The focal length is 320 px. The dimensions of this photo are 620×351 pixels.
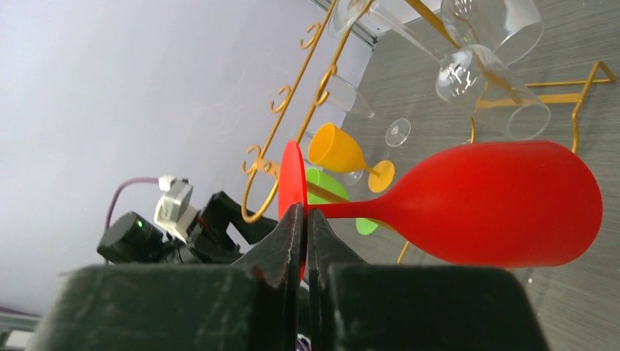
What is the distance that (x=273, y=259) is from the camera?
83mm

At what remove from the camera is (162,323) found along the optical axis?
30 mm

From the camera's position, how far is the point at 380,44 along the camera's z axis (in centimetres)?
91.9

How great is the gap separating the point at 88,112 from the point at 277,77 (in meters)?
0.46

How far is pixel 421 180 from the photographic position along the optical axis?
0.17 meters

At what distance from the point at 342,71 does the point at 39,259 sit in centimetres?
90.8

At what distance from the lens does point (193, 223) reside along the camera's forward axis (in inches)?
16.80

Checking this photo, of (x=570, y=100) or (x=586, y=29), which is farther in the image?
(x=586, y=29)

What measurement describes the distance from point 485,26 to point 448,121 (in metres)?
0.31

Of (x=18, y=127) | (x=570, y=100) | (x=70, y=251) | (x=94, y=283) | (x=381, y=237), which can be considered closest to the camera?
(x=94, y=283)

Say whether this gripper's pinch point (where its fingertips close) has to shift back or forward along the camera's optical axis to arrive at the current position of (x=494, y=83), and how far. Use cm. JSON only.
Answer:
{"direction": "forward", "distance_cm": 14.0}

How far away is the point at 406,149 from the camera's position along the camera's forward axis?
2.139 feet

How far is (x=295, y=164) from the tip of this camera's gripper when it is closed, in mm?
29

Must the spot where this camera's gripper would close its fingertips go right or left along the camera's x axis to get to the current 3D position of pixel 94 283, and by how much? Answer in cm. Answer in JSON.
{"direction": "left", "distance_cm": 2.0}

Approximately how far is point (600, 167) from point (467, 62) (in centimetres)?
23.1

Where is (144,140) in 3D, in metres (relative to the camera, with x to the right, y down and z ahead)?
(-0.403, -0.088, 0.756)

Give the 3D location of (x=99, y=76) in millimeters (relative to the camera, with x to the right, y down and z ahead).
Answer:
(-477, -224, 701)

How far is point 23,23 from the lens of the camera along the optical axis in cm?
63.6

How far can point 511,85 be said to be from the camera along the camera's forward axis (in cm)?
30.3

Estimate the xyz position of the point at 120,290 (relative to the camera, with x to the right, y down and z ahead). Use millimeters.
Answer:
(-20, 12, 32)

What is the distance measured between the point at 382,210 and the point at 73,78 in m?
0.79

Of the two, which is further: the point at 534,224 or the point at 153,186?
the point at 153,186

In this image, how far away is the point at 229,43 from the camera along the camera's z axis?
81.2cm

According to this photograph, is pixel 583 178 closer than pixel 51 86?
Yes

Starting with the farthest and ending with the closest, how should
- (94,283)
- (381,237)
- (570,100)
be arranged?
(381,237), (570,100), (94,283)

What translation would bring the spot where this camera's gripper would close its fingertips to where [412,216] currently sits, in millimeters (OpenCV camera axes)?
(57, 5, 19)

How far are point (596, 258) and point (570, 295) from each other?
48mm
